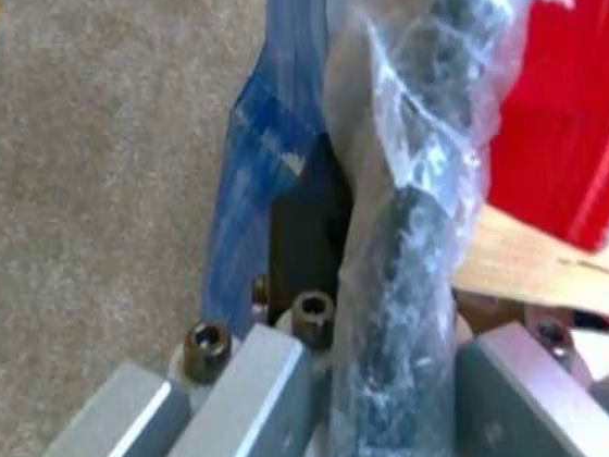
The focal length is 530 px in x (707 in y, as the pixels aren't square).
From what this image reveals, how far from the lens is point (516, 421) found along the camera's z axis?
3.31 inches

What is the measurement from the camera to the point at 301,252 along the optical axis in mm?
120

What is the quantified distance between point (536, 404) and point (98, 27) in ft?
1.327

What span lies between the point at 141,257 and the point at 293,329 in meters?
0.317

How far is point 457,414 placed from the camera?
0.099m

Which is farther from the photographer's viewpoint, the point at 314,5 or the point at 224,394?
the point at 314,5

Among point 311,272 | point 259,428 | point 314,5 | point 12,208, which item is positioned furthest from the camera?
point 12,208

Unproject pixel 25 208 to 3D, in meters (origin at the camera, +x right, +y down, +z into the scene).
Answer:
(-0.210, -0.011, 0.390)

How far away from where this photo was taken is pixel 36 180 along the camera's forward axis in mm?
393

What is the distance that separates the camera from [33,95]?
395 millimetres

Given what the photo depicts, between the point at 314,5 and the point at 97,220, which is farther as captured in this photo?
the point at 97,220

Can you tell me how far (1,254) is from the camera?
387 mm

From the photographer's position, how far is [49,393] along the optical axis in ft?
1.267

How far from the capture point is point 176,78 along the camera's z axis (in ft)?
1.349

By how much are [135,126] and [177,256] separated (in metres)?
0.083

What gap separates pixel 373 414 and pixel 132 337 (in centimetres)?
33.9

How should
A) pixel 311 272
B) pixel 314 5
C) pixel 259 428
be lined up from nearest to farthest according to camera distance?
pixel 259 428 → pixel 311 272 → pixel 314 5

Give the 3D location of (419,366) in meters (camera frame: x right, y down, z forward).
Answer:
(0.019, 0.017, 0.090)

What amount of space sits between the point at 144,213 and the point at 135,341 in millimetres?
72

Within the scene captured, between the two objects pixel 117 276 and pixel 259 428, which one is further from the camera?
pixel 117 276

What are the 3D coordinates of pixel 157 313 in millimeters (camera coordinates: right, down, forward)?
(-111, 48, 399)

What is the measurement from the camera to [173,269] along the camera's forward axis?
402 mm
